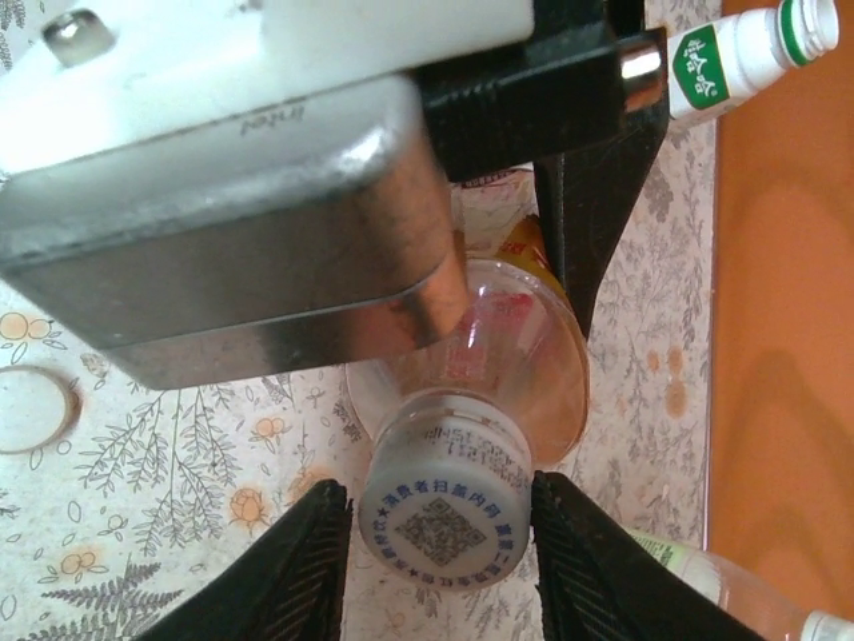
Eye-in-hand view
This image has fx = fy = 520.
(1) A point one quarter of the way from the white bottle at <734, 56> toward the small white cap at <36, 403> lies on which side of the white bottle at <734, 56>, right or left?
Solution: left
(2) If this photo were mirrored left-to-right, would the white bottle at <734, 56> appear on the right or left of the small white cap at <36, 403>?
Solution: left
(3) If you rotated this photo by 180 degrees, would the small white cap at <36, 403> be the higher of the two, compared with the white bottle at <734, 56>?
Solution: yes
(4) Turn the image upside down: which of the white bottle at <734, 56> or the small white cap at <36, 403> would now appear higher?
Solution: the small white cap
